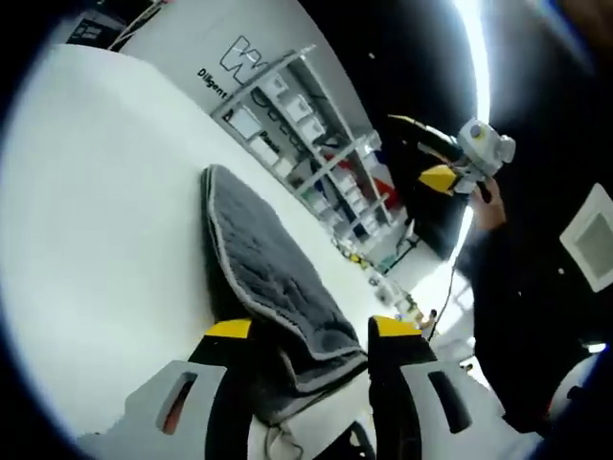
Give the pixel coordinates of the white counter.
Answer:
(105, 221)

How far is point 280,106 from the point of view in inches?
73.50

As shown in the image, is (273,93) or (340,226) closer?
(273,93)

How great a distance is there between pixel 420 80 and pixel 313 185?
2.526m

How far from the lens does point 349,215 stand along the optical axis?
14.737 feet

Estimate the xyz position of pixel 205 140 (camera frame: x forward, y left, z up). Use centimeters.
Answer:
(45.0, 27.7, 23.6)

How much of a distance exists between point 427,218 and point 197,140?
5.441 metres

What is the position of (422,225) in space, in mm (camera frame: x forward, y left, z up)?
(5155, -3171, 120)

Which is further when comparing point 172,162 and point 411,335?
point 172,162

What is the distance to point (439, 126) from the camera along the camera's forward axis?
7.378 ft

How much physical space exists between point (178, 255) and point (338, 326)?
162 mm

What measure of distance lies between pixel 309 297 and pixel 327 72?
10.686 ft

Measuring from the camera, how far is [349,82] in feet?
8.634

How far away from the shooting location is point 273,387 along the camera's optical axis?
0.099m

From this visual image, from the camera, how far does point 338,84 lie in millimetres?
2588

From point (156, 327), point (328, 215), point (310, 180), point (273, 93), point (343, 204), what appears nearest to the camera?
point (156, 327)

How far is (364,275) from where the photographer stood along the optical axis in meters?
1.425

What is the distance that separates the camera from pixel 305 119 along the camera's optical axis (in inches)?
85.18
